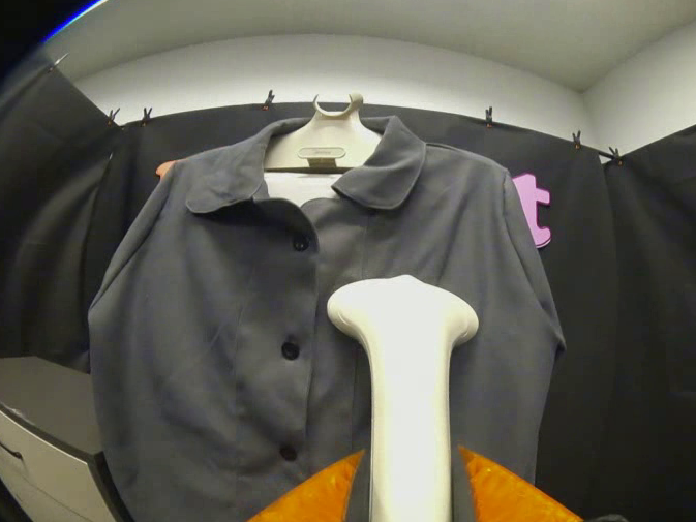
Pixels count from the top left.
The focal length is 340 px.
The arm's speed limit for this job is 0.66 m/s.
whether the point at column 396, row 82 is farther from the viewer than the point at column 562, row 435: yes
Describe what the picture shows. A dark grey collared, buttoned garment hangs in front of black curtains, with a white handheld object held between orange gripper fingers in the foreground.
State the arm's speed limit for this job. The arm's speed limit for this job is 0.66 m/s.
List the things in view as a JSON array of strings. ["dark grey buttoned garment", "cream hanger", "white handheld object", "orange gripper fingers", "black curtains", "curtain clips", "pink letter-shaped object", "white cabinet with a dark top"]
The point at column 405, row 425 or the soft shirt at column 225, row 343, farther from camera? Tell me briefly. The soft shirt sits farther back.
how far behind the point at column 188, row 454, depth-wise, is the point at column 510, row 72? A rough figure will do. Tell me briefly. By about 152 centimeters.
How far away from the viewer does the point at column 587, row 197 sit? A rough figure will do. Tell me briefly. That's 99 centimeters.
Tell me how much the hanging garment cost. I can't tell from the photo what the garment cost.
